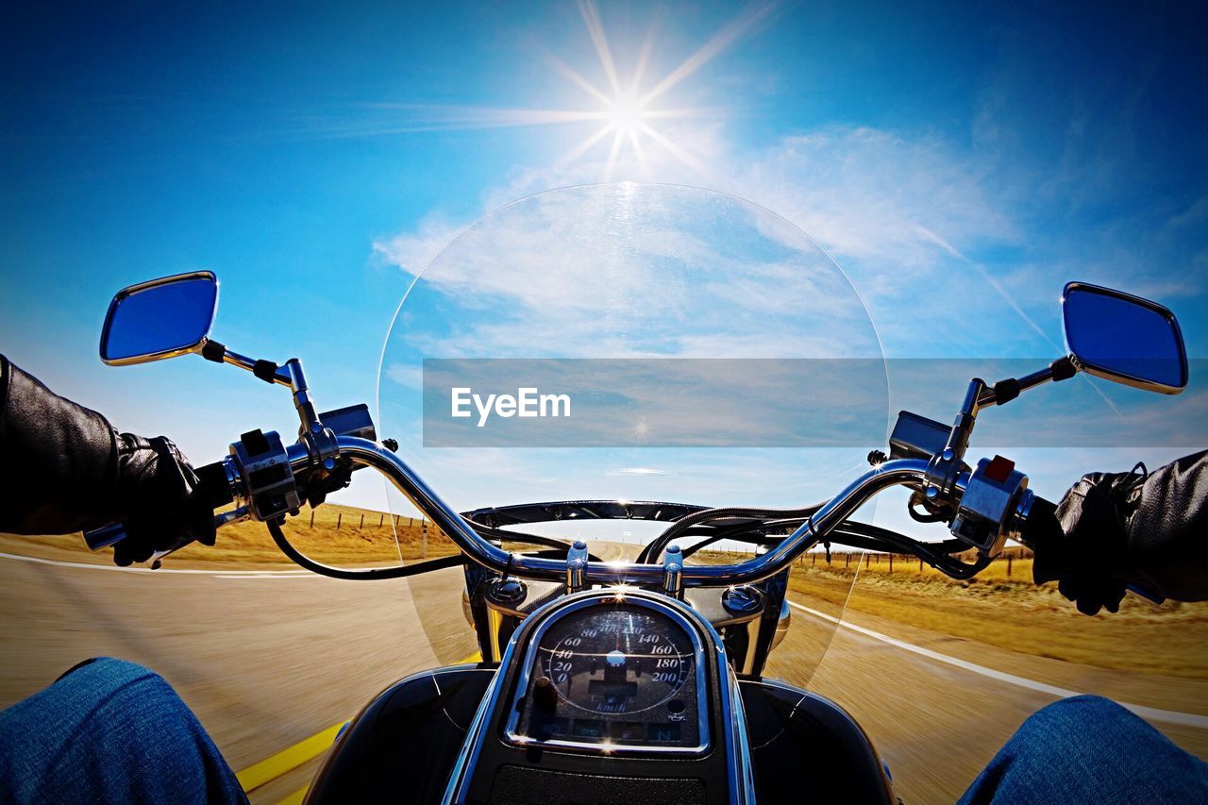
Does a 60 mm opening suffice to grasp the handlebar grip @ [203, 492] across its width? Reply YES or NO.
YES
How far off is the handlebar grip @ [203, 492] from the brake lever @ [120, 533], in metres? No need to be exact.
0.07 m
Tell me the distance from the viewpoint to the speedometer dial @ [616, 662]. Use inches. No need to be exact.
23 in
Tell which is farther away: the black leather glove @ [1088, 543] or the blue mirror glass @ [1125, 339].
The blue mirror glass
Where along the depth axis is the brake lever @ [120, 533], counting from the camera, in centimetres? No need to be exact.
68 cm
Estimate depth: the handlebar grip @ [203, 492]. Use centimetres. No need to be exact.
69 cm
